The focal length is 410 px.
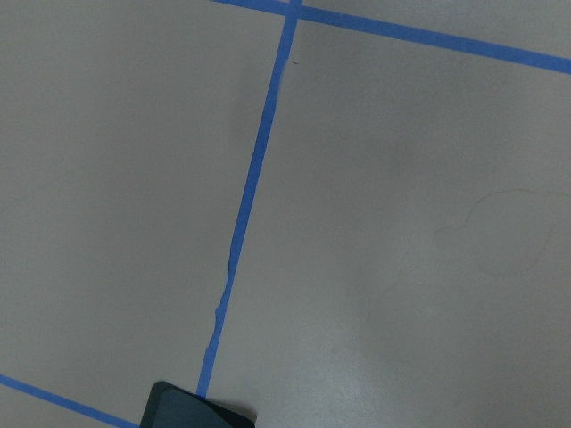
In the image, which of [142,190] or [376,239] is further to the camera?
[142,190]

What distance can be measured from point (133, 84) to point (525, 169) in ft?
1.07

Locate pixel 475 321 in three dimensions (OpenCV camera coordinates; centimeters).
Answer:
(15.3, 8.8, 33.1)

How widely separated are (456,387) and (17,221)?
42.3 centimetres

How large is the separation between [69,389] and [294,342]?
23.4cm

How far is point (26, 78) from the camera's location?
0.37 meters

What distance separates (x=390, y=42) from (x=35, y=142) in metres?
0.32

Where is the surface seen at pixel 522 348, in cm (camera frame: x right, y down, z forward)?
(18.9, 10.8, 32.7)

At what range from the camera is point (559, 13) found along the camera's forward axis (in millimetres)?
294

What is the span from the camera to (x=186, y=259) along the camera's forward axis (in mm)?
367

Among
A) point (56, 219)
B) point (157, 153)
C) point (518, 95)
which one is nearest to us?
point (518, 95)

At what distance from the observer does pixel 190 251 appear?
0.36m

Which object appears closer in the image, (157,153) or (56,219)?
(157,153)

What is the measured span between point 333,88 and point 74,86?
0.23 m

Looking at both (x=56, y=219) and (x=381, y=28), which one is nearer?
(x=381, y=28)

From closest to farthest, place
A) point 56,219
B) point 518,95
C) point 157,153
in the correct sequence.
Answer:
point 518,95 < point 157,153 < point 56,219

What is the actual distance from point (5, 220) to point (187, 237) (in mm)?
185

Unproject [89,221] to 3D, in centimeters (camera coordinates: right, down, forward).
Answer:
(-18.0, 0.8, 37.8)

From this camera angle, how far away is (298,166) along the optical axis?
340 mm

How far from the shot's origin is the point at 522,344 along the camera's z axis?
327mm

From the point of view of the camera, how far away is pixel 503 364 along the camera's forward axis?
331 millimetres

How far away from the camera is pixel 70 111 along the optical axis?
1.209 feet

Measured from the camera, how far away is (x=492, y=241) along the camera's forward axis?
0.32 meters
